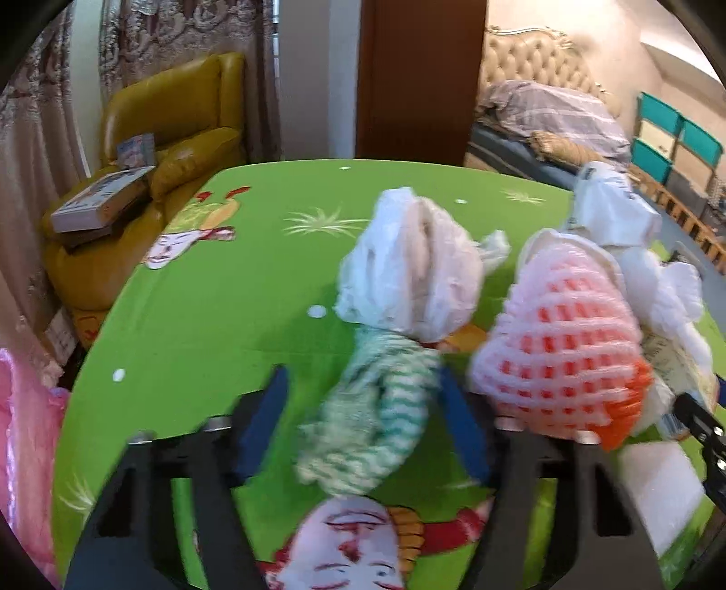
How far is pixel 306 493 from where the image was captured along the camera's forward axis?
9.8 cm

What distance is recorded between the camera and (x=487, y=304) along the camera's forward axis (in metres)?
0.18

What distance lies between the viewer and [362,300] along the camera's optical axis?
13.0cm

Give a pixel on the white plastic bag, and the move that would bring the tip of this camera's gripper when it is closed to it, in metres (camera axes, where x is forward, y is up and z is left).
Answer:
[408, 272], offset (-0.019, 0.046, -0.017)

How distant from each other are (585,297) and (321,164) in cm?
34.4

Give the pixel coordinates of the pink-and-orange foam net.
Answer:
(563, 358)

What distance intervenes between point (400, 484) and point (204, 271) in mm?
195

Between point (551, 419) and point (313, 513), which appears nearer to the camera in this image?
point (551, 419)

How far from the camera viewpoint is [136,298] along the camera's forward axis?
169 mm

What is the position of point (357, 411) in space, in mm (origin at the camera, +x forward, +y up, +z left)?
(94, -40, 3)

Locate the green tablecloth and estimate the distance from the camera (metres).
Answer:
[218,317], 0.161 metres

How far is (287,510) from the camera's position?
92mm

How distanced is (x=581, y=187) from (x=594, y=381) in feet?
0.52

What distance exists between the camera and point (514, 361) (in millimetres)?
78

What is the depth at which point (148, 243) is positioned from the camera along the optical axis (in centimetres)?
62.4

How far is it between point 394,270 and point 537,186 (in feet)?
1.25

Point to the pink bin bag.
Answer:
(22, 454)

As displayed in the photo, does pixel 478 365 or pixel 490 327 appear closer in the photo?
pixel 478 365

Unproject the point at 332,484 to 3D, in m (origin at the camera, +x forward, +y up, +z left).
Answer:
(0.078, -0.061, 0.011)

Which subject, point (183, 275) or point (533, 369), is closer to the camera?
point (533, 369)

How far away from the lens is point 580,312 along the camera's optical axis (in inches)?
2.64

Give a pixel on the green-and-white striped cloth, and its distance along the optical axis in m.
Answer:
[370, 419], 0.093 m
